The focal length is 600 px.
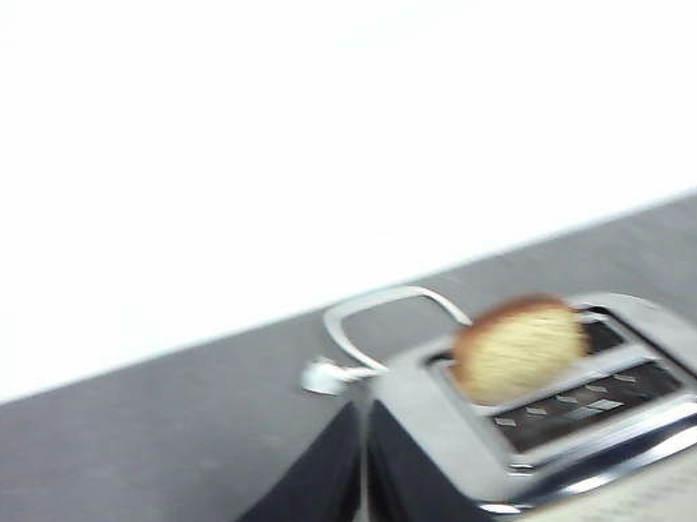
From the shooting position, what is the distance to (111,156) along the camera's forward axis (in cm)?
65.5

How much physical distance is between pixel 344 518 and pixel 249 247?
679 mm

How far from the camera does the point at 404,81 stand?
0.74 m

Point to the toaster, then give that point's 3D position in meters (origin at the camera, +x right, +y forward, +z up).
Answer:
[621,513], at (0.167, 0.366, -0.155)

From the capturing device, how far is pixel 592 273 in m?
0.86

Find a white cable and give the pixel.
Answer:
(377, 298)

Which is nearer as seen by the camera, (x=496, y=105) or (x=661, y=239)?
(x=496, y=105)

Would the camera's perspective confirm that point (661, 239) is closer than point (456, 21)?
No

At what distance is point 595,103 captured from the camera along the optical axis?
0.88 m

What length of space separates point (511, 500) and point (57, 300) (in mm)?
563

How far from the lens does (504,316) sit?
16.43 inches

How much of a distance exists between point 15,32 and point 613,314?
23.10 inches

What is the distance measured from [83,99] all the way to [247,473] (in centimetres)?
41.0

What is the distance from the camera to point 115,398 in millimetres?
719

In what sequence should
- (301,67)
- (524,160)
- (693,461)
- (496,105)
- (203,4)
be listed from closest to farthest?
(693,461) → (203,4) → (301,67) → (496,105) → (524,160)

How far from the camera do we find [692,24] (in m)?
0.88

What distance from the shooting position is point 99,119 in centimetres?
63.5

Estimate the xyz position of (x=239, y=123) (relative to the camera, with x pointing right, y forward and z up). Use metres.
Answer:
(-0.123, 0.691, 0.156)

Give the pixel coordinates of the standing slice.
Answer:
[517,346]

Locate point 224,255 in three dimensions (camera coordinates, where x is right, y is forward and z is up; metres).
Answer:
(-0.154, 0.755, 0.007)
